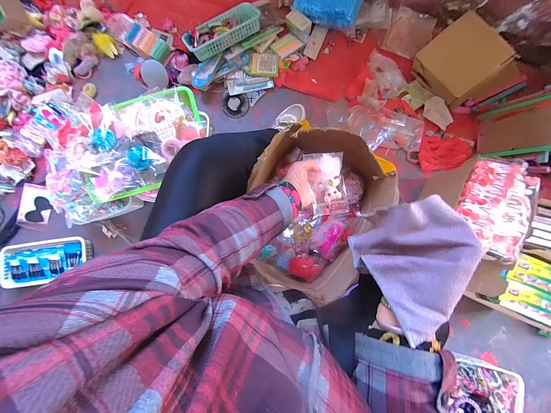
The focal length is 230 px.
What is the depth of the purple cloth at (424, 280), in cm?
30.3
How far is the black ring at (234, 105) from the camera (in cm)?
82.0
